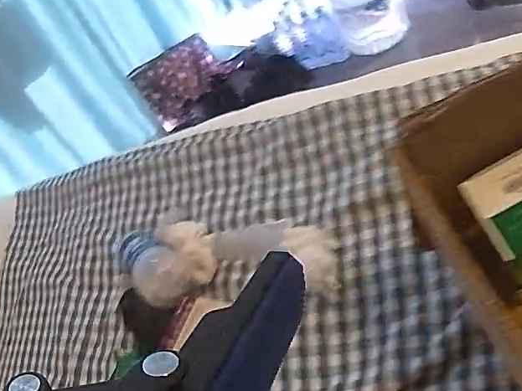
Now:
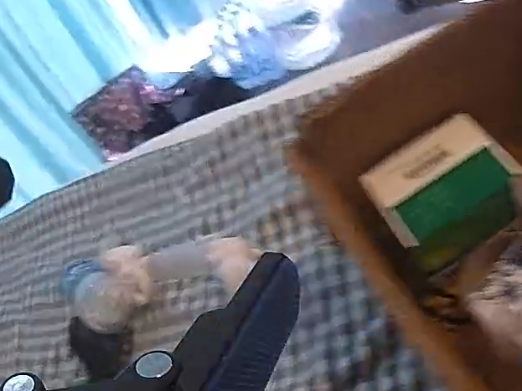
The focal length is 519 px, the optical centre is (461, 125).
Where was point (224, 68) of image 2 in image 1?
[287, 46]
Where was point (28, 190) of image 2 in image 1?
[82, 152]
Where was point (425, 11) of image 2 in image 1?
[496, 9]
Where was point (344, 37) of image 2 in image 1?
[411, 26]
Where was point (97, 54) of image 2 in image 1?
[159, 20]
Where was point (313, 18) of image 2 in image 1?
[383, 4]
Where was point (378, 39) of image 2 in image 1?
[450, 34]
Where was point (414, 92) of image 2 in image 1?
[520, 103]
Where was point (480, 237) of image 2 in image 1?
out of view
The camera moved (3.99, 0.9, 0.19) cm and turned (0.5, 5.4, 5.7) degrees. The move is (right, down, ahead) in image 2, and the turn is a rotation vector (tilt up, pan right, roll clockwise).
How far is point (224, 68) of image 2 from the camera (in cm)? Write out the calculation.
In image 1: (287, 46)
Lens distortion: too large to triangulate
Depth ≈ 170.5 cm
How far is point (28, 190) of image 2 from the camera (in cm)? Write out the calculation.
In image 1: (82, 152)
Lens distortion: too large to triangulate
Depth ≈ 107.7 cm
